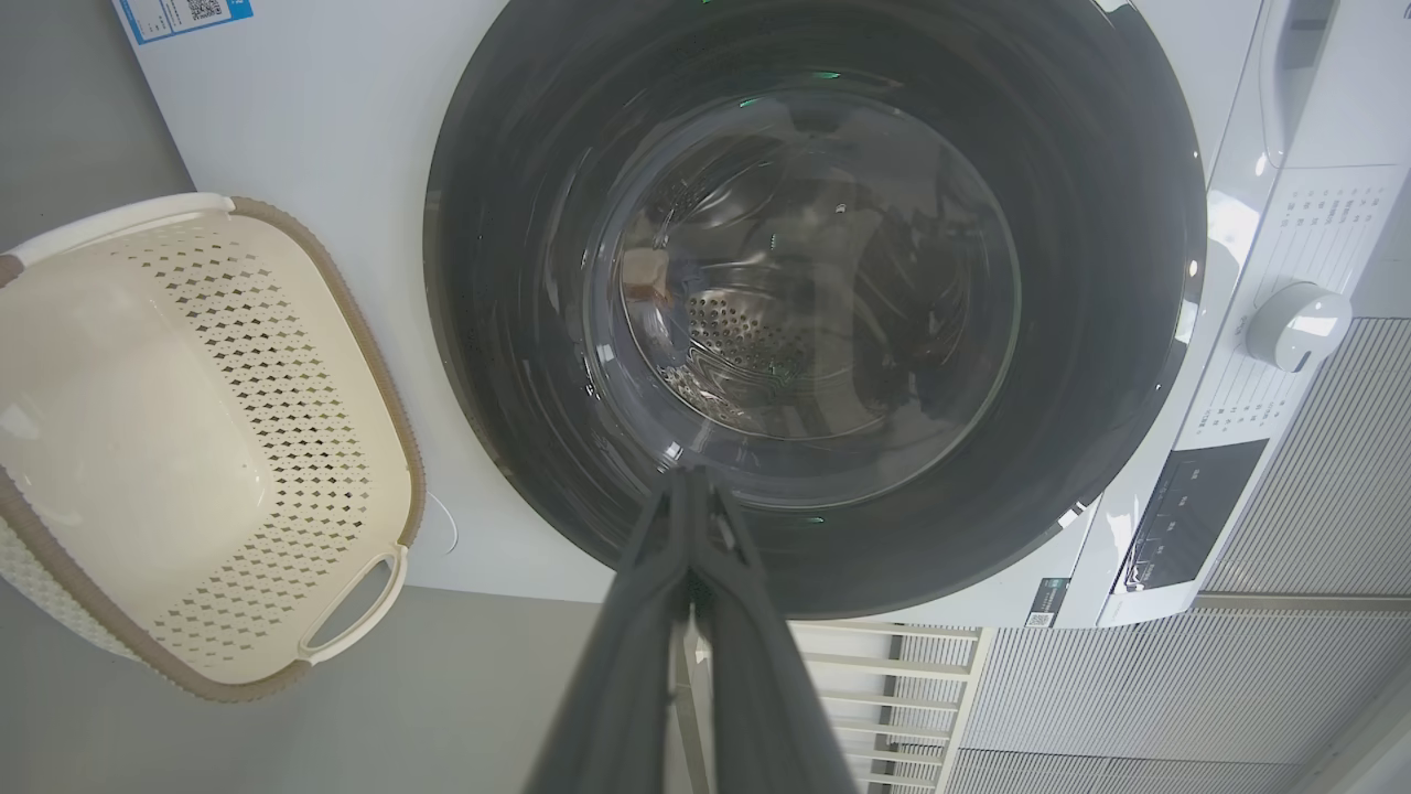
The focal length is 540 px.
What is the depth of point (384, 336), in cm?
42.3
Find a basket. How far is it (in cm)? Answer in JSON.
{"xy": [213, 489], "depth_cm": 41.8}
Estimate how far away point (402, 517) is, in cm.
45.0
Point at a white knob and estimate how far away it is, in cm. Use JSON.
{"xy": [1301, 321], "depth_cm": 29.8}
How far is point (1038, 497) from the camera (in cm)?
35.3
